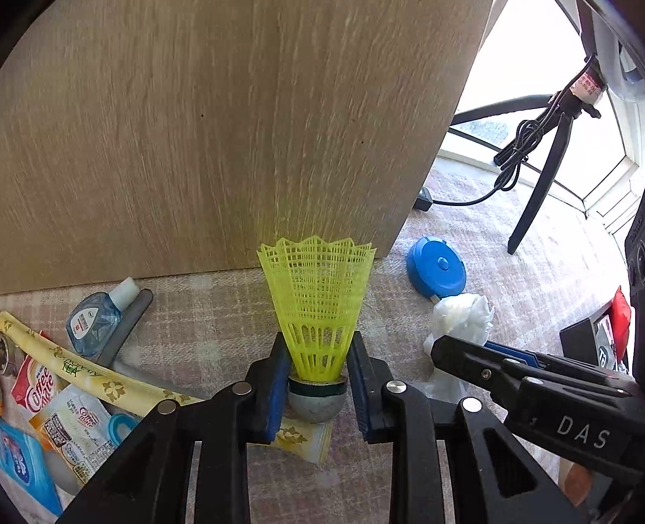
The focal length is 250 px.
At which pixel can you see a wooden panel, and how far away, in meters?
(221, 125), 0.083 meters

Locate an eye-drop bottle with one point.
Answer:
(95, 317)

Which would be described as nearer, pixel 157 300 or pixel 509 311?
pixel 157 300

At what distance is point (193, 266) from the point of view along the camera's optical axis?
0.470ft

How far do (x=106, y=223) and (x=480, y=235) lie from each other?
1.060ft

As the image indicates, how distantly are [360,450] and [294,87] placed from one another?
0.185 m

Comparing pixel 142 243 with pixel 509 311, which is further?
pixel 509 311

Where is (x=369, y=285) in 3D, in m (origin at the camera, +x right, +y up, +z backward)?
(0.033, -0.017, -0.175)

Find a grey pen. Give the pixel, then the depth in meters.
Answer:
[126, 327], 0.114 meters

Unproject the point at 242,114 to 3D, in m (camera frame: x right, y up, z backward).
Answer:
(-0.030, 0.057, -0.082)

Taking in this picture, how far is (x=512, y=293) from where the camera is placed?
0.213 m

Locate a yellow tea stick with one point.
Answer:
(101, 383)

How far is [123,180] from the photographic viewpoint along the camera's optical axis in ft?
0.273

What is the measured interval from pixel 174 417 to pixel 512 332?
26.8cm

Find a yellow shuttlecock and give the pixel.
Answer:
[317, 307]

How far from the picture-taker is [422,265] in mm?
174

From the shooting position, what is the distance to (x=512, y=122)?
0.328 metres

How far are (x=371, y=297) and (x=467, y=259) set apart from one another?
119 millimetres

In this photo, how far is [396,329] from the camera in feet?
0.537

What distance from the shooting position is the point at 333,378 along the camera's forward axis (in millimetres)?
101

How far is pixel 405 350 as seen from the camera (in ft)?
0.516

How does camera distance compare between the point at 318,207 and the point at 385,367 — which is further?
the point at 318,207
